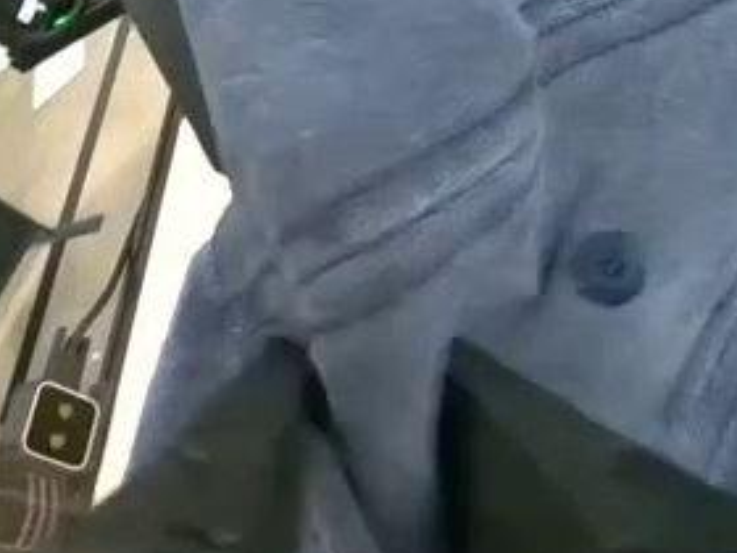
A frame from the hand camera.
The distance from the camera to point column 493, row 464 is 8.6cm.
How much farther point column 1, row 211 is than point column 435, row 351 from the camera: 250.9cm.
Of point column 72, row 356 and point column 664, row 314, the one with the larger depth is point column 72, row 356.
Of point column 461, row 438 and point column 64, row 290, the camera is farther from point column 64, row 290.
Taking depth into account, point column 72, row 356 and point column 435, row 351 are 47.9cm apart.
